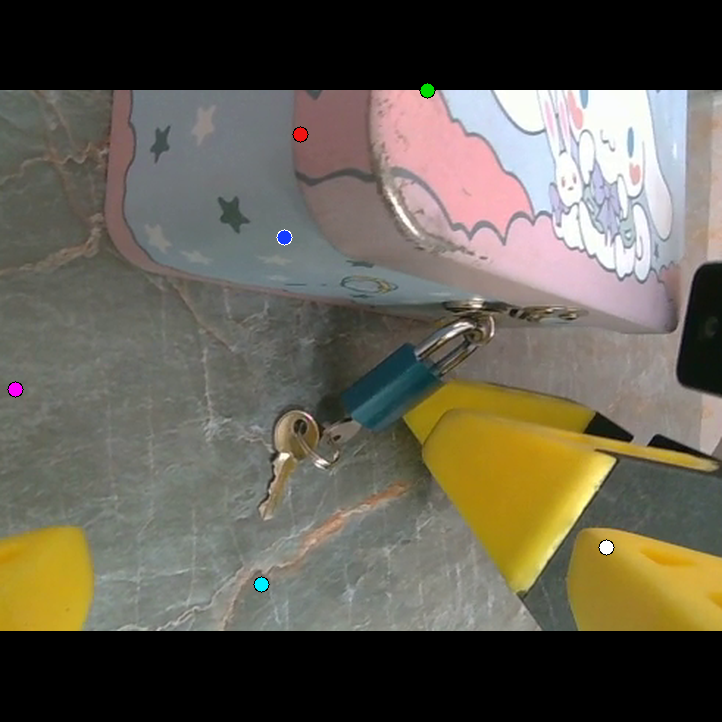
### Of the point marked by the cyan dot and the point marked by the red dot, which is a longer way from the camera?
The point marked by the cyan dot lies farther out.

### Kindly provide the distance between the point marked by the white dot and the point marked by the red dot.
Straight line: 0.073 m.

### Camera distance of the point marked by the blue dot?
The depth is 0.090 m.

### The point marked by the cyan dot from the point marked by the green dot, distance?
Somewhere around 0.129 m.

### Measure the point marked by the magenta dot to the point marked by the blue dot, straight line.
I'd say 0.062 m.

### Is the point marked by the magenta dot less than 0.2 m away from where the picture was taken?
Yes

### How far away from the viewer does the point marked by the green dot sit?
I'd estimate 0.078 m.

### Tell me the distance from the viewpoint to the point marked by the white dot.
Around 0.086 m.

